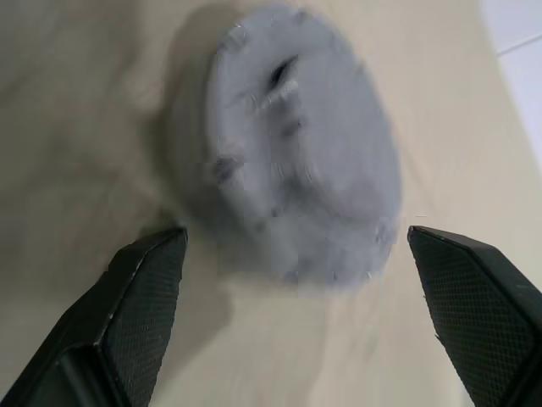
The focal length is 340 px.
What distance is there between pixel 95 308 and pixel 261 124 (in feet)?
0.178

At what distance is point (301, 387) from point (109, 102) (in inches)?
4.88

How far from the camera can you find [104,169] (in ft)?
0.297

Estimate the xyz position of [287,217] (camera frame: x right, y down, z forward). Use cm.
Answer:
(0.5, 0.3, 9.2)

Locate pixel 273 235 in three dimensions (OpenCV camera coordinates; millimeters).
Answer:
(1, 8, 91)

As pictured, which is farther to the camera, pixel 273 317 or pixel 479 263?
pixel 273 317

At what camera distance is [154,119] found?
100 mm

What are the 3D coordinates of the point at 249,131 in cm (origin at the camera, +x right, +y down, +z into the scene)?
(-0.5, -1.8, 8.1)

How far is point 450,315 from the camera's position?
0.080m

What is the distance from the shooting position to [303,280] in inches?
3.84

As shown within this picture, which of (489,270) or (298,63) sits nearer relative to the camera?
(489,270)

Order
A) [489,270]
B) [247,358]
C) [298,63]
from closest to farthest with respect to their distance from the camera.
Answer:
[489,270] < [298,63] < [247,358]

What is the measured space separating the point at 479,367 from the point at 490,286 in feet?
0.058

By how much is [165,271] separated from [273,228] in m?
0.030

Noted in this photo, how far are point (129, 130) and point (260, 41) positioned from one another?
0.146 feet

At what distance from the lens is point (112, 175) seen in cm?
9.2

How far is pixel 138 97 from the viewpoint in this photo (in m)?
0.098

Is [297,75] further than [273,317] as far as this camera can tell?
No

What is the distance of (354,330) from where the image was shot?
0.157m

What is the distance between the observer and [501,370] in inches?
2.49

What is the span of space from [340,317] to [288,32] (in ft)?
0.392

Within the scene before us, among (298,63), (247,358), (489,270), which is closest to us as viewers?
(489,270)

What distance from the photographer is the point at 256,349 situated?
0.119 m
